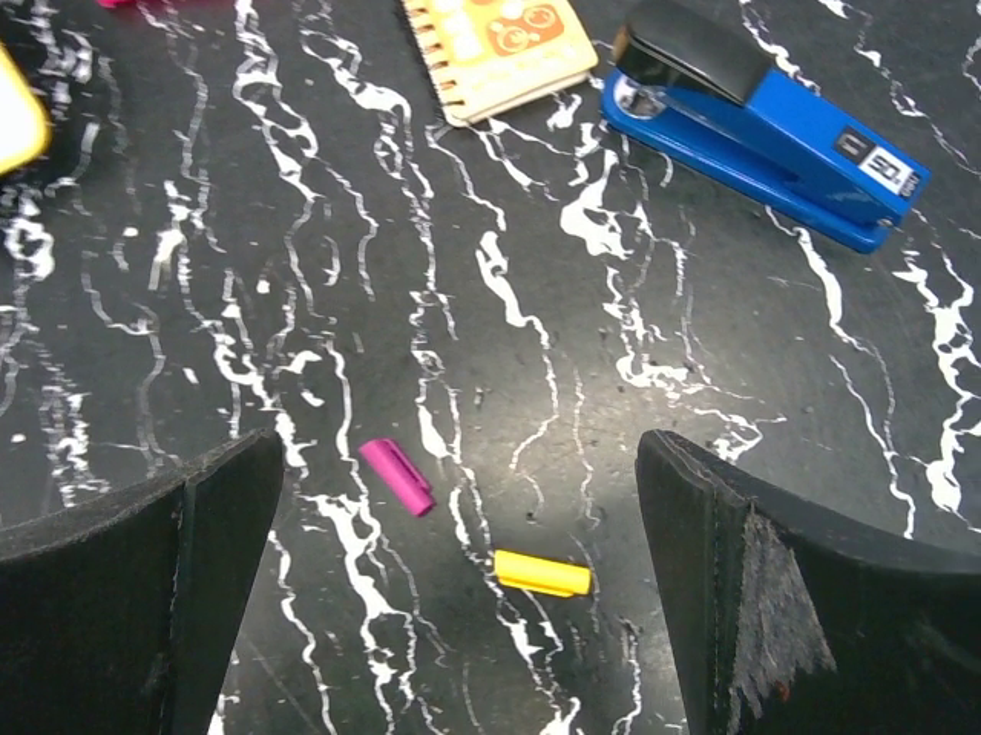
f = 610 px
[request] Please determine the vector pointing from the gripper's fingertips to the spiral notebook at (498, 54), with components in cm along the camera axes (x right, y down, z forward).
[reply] (1.2, -18.4, 16.4)
